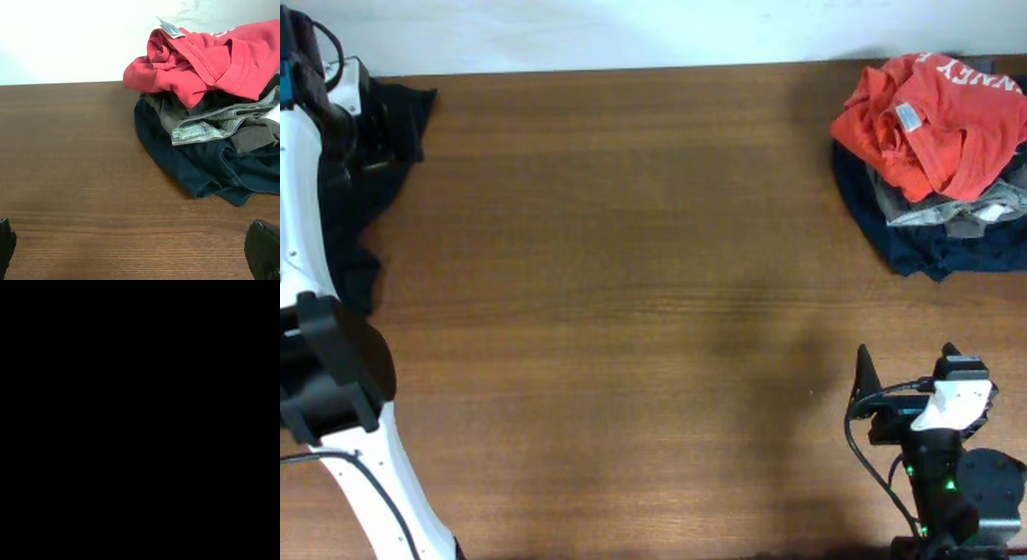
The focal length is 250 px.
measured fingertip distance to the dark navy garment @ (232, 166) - 245 millimetres.
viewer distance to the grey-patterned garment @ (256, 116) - 295 millimetres.
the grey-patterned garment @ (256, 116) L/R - Right.
